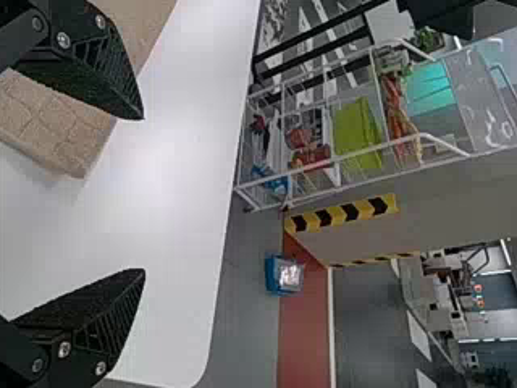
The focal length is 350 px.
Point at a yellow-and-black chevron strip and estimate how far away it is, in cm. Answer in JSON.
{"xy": [362, 209], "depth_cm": 233.6}
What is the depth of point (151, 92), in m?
0.450
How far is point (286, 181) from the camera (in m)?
1.845
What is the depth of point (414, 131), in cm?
157.4
